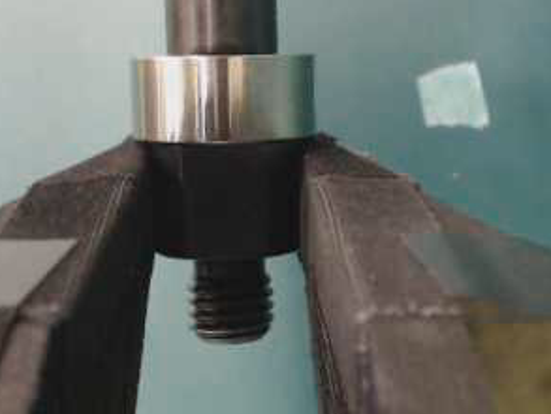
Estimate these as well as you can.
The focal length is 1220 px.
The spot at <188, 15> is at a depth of 14.5 cm.
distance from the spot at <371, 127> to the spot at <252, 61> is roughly 9.7 cm
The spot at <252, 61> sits 13.7 cm from the camera.
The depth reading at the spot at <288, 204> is 14.1 cm.
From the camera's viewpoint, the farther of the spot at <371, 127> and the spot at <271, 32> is the spot at <371, 127>.
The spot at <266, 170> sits 13.9 cm from the camera.
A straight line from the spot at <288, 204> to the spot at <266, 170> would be 0.5 cm long.
